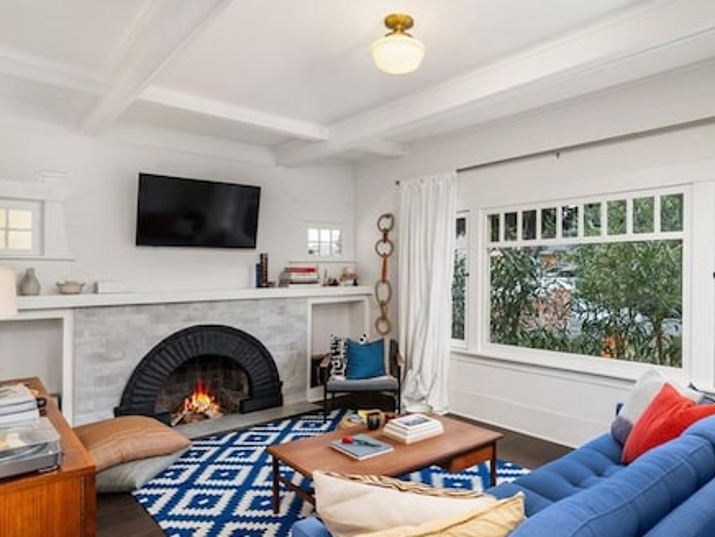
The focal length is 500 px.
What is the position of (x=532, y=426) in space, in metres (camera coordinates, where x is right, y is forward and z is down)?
(1.43, 3.97, 1.28)

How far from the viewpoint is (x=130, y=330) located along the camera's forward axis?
4.26 meters

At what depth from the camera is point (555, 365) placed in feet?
12.5

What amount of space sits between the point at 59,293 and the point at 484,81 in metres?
3.51

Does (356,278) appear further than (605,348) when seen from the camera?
Yes

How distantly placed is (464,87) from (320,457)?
2459 mm

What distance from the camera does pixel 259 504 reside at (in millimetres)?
2944

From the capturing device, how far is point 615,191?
3.44m

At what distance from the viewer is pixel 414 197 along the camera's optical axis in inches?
194

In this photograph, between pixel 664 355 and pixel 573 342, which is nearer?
pixel 664 355

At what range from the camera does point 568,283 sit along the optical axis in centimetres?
390

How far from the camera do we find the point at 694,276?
304 cm

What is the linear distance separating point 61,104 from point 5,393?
2.57m

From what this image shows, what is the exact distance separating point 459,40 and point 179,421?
381cm

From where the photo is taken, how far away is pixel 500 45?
287cm

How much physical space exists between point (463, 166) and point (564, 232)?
3.76 feet

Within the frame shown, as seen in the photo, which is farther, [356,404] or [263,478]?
[356,404]

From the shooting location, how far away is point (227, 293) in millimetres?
4700

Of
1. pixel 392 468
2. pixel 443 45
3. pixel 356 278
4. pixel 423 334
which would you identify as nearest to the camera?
pixel 392 468

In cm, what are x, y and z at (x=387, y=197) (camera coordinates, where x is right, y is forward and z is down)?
(34, 540, -76)

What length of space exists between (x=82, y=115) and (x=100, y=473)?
2.64m

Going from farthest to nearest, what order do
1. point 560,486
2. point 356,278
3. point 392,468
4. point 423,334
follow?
point 356,278
point 423,334
point 392,468
point 560,486

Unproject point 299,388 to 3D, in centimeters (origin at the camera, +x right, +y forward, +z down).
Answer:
(-56, 516, 120)
